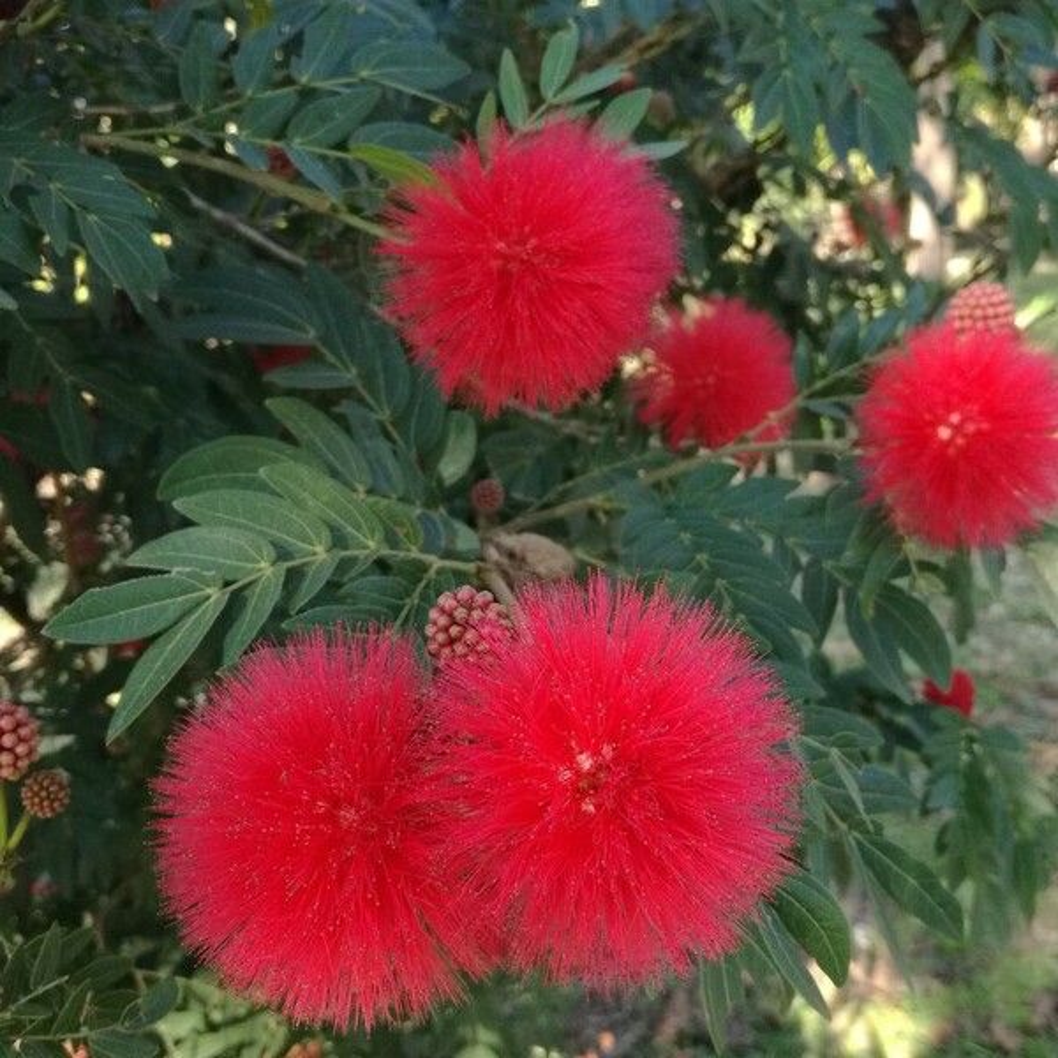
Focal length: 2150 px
From where the picture was taken, the plant twig @ (676, 473) is about 0.48 meters away.
From the image, the width of the green leaf @ (127, 609) is estimated at 0.01 meters.
The breadth of the spiky flower sphere @ (618, 783) is about 0.06 meters.
The estimated distance from the plant twig @ (676, 473) to the spiky flower sphere @ (618, 783) is 0.18 meters.
